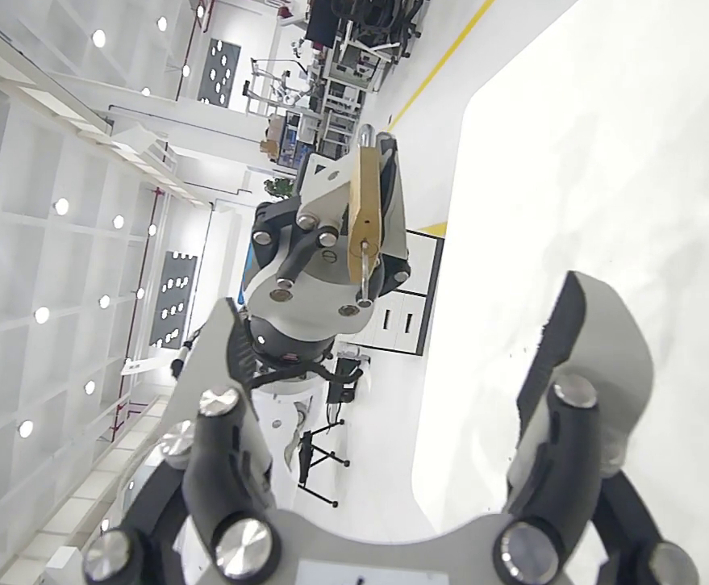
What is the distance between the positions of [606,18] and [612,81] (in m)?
0.07

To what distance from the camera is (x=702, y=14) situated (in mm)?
234

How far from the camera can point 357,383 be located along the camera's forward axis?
379.9 centimetres

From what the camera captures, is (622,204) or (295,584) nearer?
(295,584)

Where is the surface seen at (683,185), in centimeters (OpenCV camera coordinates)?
(22.2, -7.2, 24.1)

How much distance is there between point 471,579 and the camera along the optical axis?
66 mm

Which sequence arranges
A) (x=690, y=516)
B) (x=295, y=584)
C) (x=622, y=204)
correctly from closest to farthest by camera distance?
(x=295, y=584) < (x=690, y=516) < (x=622, y=204)

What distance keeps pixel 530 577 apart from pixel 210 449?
68 millimetres

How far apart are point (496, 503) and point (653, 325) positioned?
0.25 metres

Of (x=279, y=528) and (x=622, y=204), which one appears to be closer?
(x=279, y=528)

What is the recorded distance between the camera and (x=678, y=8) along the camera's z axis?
0.25m

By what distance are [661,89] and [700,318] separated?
0.570ft

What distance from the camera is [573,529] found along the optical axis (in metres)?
0.07

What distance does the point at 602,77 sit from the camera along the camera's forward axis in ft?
1.07

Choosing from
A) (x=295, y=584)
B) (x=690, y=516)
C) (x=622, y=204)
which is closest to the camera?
(x=295, y=584)

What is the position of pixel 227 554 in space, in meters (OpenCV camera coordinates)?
(-0.023, 0.047, 0.069)

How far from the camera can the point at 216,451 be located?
88mm

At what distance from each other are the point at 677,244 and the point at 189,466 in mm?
304

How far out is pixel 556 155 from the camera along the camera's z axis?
1.250 feet

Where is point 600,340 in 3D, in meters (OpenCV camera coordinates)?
(0.065, 0.012, 0.097)

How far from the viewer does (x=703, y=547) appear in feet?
0.65

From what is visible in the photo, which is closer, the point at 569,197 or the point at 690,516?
the point at 690,516

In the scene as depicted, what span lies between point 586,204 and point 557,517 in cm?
33.2
